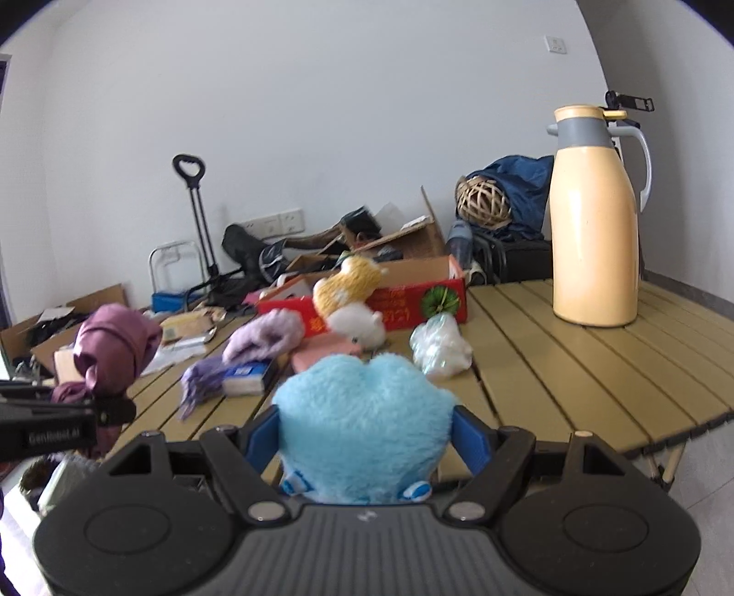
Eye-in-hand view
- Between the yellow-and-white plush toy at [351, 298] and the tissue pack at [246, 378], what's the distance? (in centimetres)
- 17cm or so.
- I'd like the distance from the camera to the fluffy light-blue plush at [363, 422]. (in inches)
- That's 5in.
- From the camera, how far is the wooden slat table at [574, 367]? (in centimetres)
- That's 32cm.
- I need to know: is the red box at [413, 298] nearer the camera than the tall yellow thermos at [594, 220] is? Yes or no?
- No
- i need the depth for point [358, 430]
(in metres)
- 0.12m from the camera.
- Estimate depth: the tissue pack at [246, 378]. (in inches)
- Estimated at 15in.
